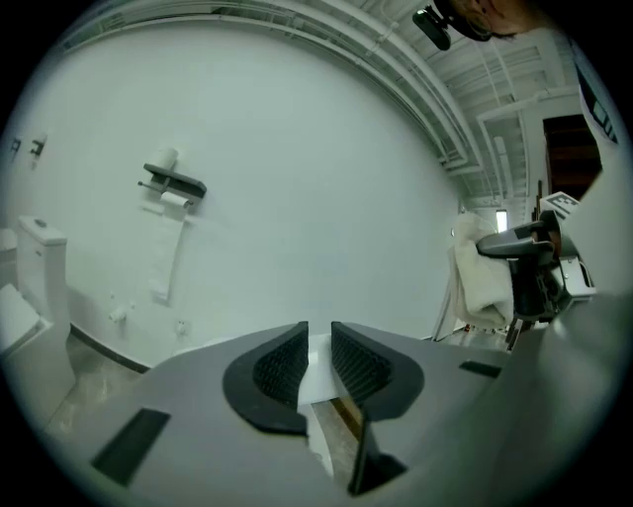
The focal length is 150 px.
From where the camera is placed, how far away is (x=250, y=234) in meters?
0.625

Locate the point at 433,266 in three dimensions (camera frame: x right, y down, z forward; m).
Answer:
(1.231, 0.154, 1.335)

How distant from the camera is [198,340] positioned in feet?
1.758

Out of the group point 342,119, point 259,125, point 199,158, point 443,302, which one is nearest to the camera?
point 199,158

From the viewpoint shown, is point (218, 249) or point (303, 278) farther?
point (303, 278)

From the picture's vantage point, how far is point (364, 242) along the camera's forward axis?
2.922ft

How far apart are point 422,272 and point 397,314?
48.4 cm

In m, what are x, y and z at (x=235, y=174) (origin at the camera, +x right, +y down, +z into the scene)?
(-0.363, -0.347, 0.575)

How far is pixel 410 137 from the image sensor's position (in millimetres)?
1106

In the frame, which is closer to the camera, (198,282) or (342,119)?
(198,282)

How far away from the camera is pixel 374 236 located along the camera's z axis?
926mm

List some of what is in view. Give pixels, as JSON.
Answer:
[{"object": "lid", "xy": [315, 381]}]

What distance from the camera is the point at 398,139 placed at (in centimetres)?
101.6

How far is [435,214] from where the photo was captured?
51.68 inches

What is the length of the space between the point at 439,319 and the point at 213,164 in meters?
2.673

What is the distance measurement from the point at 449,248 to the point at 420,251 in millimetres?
805

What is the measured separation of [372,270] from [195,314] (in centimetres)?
100.8

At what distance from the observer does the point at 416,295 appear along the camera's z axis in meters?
1.219
